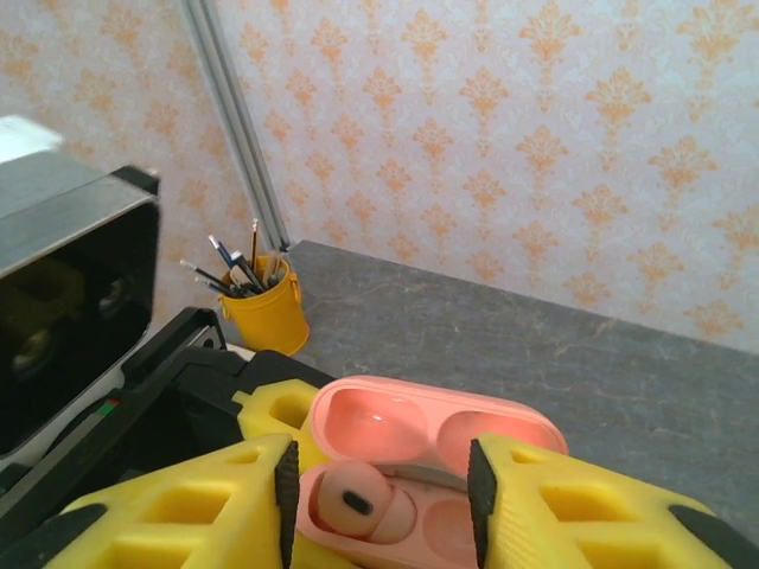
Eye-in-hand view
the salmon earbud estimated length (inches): 0.9
